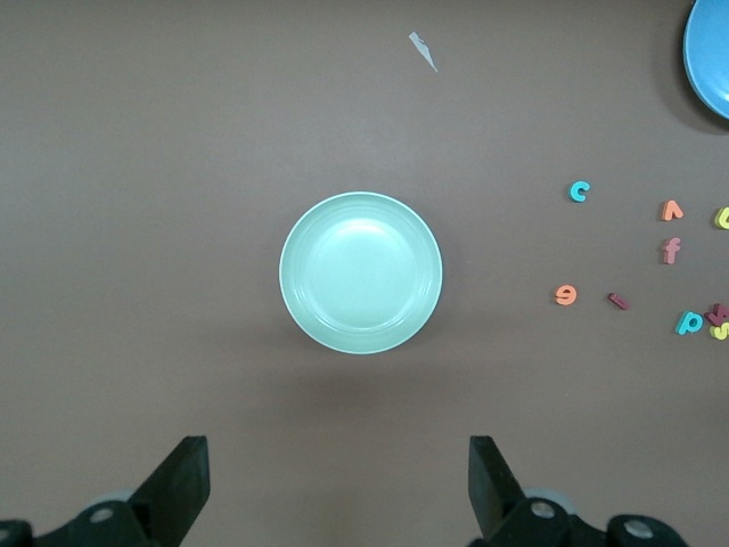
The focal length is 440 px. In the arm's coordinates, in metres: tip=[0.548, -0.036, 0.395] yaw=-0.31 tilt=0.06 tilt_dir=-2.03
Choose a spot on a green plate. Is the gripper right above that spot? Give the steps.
Green plate: pixel (360, 270)
Spot straight below the gripper: (362, 283)
Gap right in the image ≈ -0.003 m
Gap up in the image ≈ 0.016 m
Image right, in the arm's axes = (cos(yaw), sin(yaw)) = (cos(-0.31), sin(-0.31)) = (0.952, -0.305)
Image up, in the arm's axes = (-sin(yaw), cos(yaw)) = (0.305, 0.952)
Move = gap right · image right + gap up · image up = -0.003 · (0.952, -0.305) + 0.016 · (0.305, 0.952) = (0.002, 0.016) m
Target = tip + move = (0.548, -0.036) + (0.002, 0.016) = (0.550, -0.020) m
Distance to move = √(0.002² + 0.016²) = 0.016 m
Lined up (within 0.02 m)? 0.016 < 0.02, so yes
